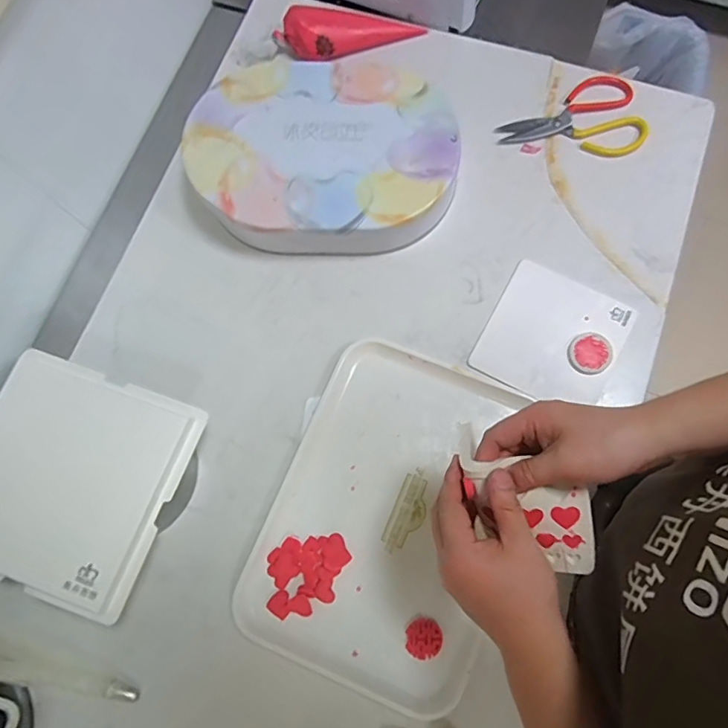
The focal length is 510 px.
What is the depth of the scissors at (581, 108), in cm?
72.4
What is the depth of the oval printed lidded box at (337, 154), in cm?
67.7
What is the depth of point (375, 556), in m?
0.592
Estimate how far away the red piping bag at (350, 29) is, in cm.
74.4
